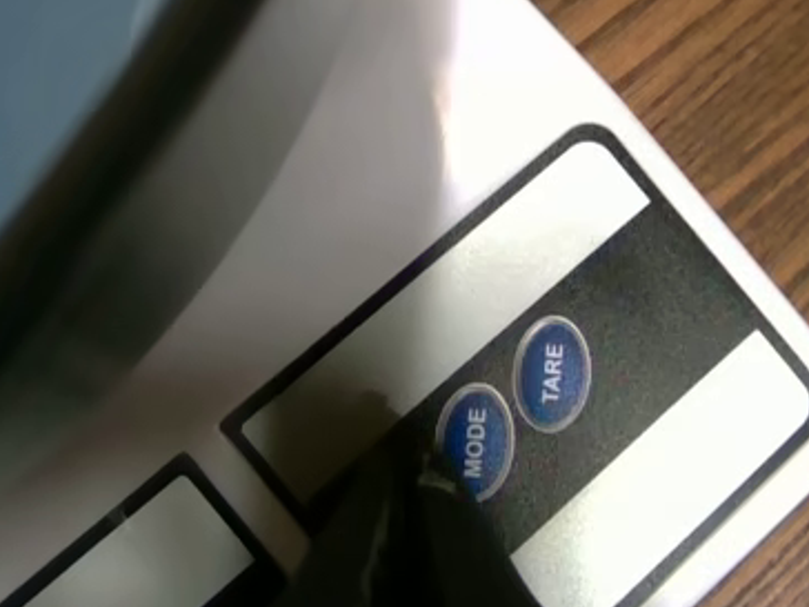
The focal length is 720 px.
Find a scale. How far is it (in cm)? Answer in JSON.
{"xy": [487, 285], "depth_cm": 10.1}
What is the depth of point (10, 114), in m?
0.098
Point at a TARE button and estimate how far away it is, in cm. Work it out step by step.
Pixel: (552, 356)
Endpoints: (552, 316), (552, 432)
Apparent span = 432 − 316 = 116 px
Actual span ≈ 1.6 cm
Depth = focal length × actual span ÷ apparent span = 720 × 1.6 ÷ 116 = 9.9 cm
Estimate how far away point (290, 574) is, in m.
0.095
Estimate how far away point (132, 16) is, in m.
0.102
